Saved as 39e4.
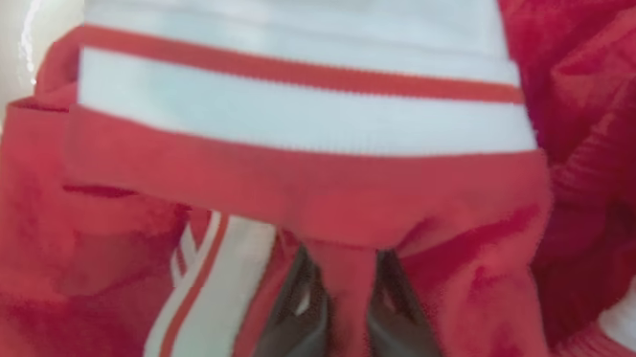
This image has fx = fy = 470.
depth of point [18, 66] ~15.4 cm
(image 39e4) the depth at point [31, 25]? ~15.3 cm
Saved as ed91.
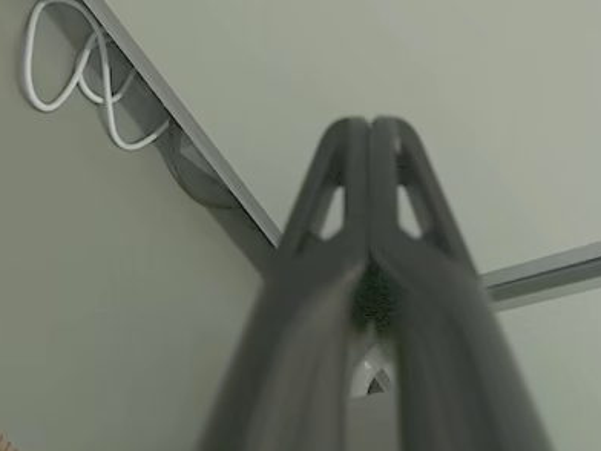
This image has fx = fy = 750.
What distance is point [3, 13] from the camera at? ~74.9 cm
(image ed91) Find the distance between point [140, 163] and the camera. ~87.3 cm
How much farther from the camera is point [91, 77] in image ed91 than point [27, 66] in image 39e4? 67.7 cm
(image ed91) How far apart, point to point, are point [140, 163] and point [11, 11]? ~21.4 cm
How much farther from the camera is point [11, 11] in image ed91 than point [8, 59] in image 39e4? 60.4 cm
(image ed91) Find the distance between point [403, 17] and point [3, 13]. ~39.7 cm
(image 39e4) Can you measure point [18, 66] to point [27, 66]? ~0.2 cm
